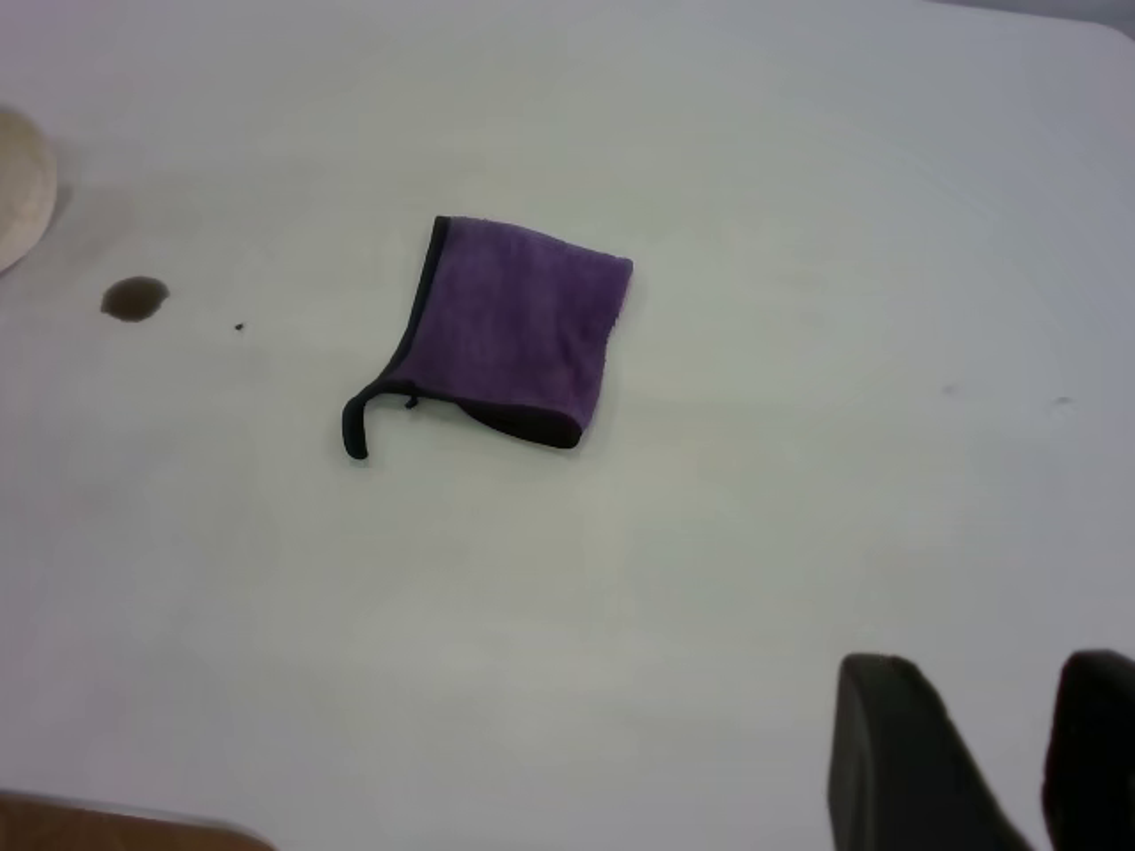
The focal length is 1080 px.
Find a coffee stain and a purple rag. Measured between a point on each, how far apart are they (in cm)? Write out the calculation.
Coffee stain: at (137, 298), depth ≈ 58.0 cm
Purple rag: at (515, 335), depth ≈ 56.6 cm
Gap across the image ≈ 20.3 cm
Depth gap = 58.0 − 56.6 = 1.4 cm
Distance = √(gap across the image² + depth gap²) = √(20.3² + 1.4²) = 20.3 cm
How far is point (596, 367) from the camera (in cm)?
55.9
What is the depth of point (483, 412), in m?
0.538
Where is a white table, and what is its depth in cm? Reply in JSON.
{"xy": [798, 530], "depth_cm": 52.3}
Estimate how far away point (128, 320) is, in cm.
57.3
